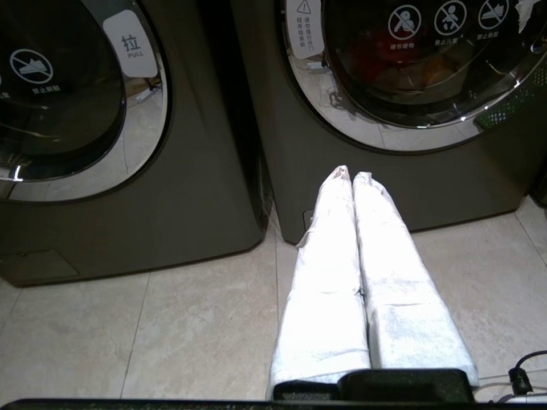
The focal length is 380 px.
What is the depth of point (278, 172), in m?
0.828
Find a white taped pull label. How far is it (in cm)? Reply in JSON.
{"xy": [123, 27], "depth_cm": 56.7}
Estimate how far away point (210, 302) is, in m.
0.951
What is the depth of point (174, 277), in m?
1.011
